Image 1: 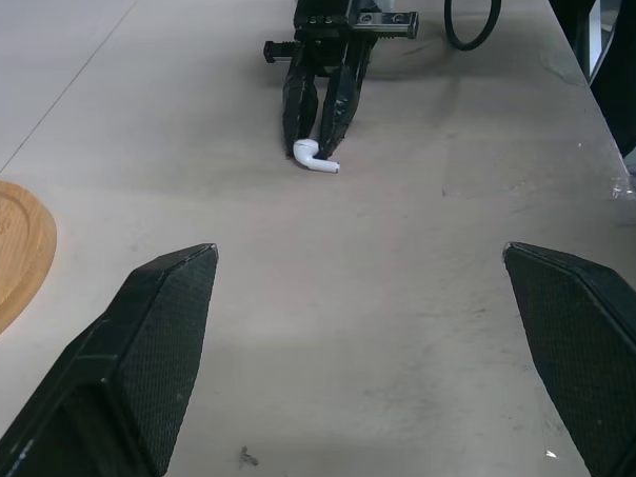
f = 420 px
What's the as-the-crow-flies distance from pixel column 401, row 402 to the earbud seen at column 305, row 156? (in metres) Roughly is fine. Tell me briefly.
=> Roughly 0.15 metres.
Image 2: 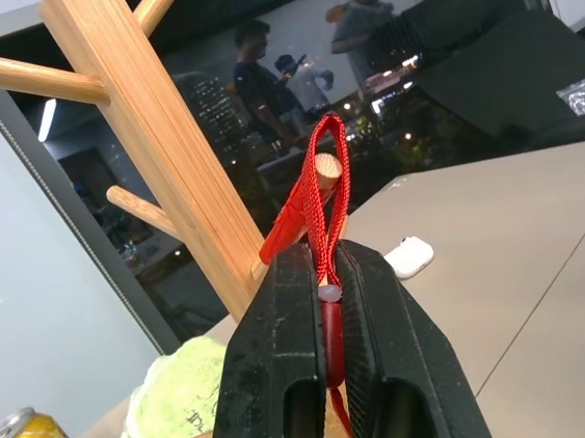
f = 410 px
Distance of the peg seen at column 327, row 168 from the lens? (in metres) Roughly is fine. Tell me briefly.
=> Somewhere near 0.09 metres.
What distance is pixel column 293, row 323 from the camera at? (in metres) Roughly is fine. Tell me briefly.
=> Roughly 0.07 metres from the viewpoint.
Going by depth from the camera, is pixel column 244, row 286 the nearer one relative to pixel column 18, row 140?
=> Yes
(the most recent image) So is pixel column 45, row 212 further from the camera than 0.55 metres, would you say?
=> Yes
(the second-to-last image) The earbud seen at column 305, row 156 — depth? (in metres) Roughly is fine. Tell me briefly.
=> Maybe 0.26 metres.
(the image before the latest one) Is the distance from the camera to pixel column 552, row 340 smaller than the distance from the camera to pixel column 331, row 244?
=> Yes
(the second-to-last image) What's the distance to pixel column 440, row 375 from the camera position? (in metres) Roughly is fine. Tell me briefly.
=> Roughly 0.18 metres.
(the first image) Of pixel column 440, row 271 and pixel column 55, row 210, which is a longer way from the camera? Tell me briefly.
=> The farther one is pixel column 55, row 210.
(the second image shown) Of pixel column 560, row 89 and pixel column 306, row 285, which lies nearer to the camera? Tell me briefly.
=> Pixel column 306, row 285, I think.
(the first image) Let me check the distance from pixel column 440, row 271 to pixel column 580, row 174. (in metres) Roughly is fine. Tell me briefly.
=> Somewhere around 0.11 metres.
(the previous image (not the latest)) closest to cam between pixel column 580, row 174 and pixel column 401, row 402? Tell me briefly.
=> The closer one is pixel column 401, row 402.
